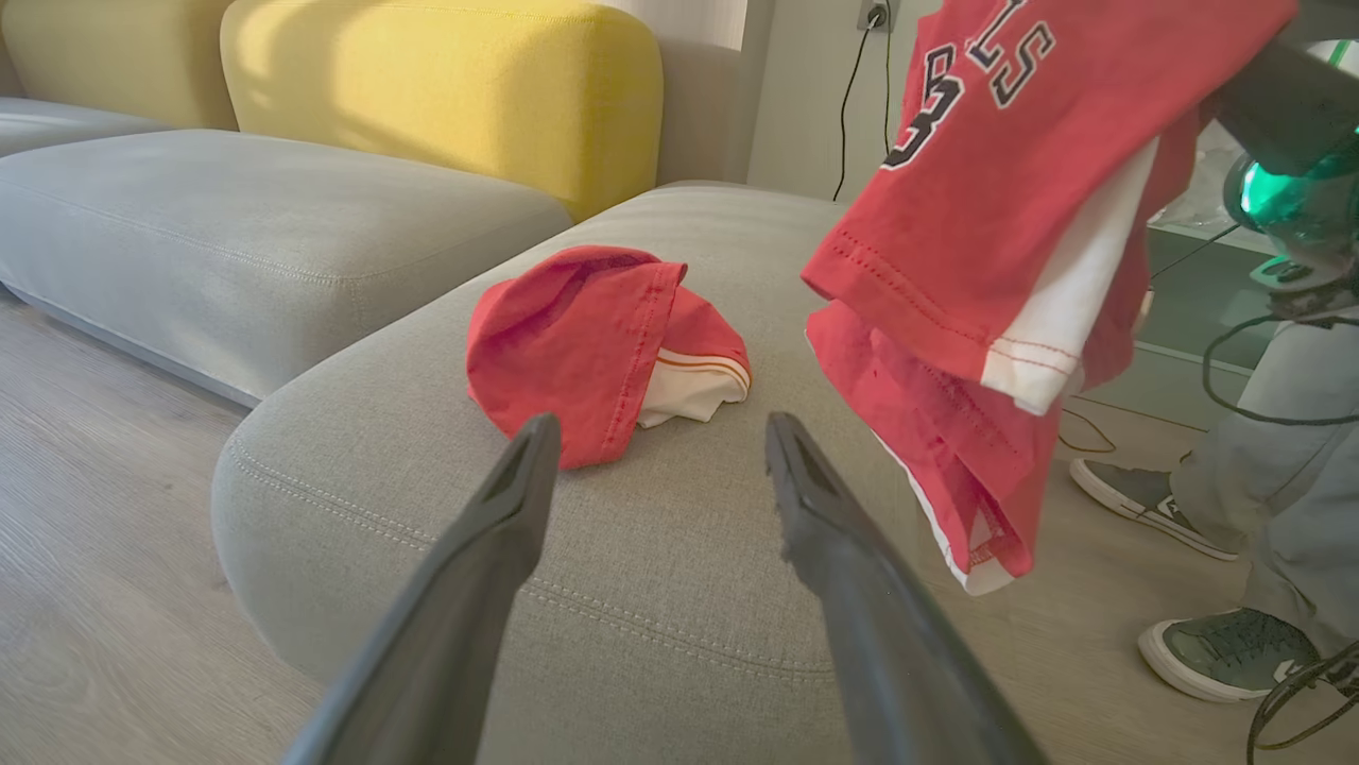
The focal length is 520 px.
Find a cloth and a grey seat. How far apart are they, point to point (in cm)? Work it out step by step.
Cloth: at (601, 349), depth ≈ 34.4 cm
Grey seat: at (667, 655), depth ≈ 29.2 cm
Gap across the image ≈ 18.0 cm
Depth gap = 34.4 - 29.2 = 5.2 cm
Distance = √(gap across the image² + depth gap²) = √(18.0² + 5.2²) = 18.7 cm
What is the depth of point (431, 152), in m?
1.135
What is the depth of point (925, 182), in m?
0.140
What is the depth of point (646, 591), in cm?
30.6
